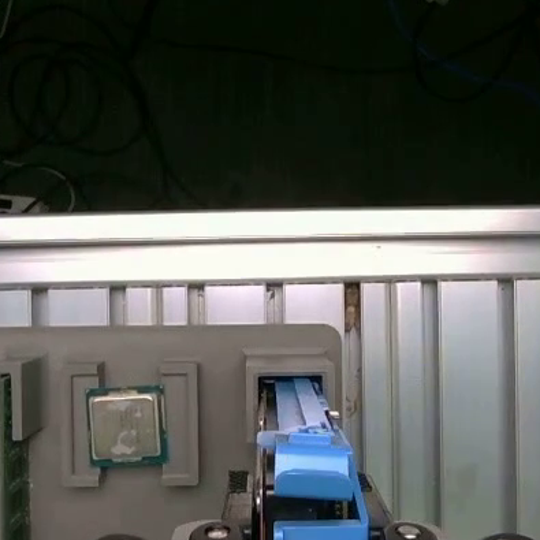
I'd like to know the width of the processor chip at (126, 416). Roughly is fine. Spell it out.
Three centimetres.
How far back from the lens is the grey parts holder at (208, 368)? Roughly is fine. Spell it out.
Twenty-seven centimetres.
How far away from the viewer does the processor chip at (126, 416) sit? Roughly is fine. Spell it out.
Twenty-five centimetres.
